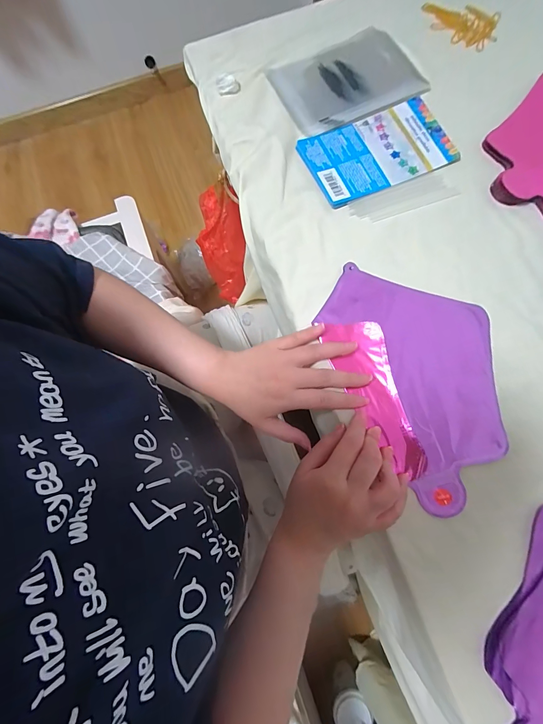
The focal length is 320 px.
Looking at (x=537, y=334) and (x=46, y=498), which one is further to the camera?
(x=537, y=334)

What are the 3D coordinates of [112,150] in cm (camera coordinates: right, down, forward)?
(-74.0, -98.3, 149.4)

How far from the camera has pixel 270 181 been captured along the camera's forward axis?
0.424 metres

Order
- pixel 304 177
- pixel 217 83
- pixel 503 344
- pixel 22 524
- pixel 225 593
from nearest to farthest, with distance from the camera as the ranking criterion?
pixel 22 524, pixel 225 593, pixel 503 344, pixel 304 177, pixel 217 83

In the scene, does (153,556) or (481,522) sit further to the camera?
(481,522)

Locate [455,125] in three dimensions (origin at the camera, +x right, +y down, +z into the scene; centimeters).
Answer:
(40.0, -51.5, 70.1)

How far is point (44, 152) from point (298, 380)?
1.820 meters

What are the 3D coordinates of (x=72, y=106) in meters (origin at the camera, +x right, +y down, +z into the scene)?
(-0.910, -1.165, 1.467)

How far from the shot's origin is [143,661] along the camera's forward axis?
18.3cm

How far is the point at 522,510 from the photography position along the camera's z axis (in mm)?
305

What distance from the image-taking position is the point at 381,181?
16.48 inches

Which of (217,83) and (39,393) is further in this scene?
(217,83)

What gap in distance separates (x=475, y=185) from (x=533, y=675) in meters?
0.507

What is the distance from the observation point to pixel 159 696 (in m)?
0.187

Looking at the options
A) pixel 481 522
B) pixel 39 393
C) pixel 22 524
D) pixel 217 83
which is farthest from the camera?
pixel 217 83

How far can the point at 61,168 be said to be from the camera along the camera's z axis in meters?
1.485

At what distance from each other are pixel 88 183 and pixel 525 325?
6.000 feet

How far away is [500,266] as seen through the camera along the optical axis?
1.252 ft

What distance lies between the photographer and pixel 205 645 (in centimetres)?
22.4

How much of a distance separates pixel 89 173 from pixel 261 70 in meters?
1.395

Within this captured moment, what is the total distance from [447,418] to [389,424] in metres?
0.058

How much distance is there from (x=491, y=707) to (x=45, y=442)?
1.342 feet

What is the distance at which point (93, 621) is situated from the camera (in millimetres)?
176
